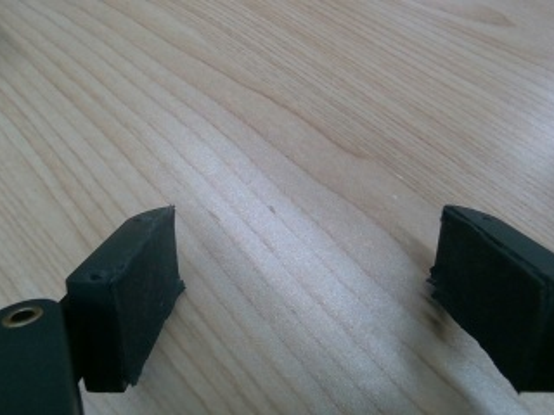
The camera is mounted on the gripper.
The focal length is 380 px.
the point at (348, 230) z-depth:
11.1 cm
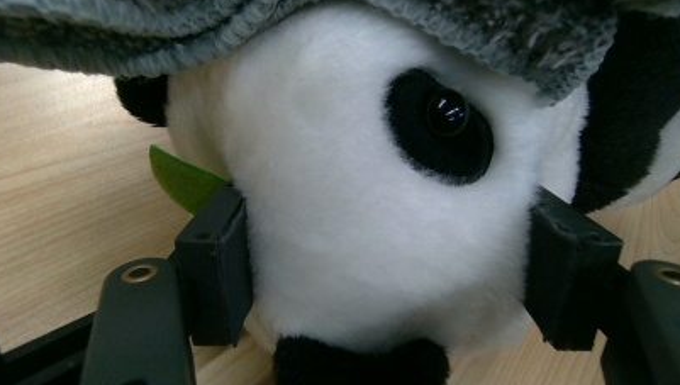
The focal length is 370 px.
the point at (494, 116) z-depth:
8.1 cm
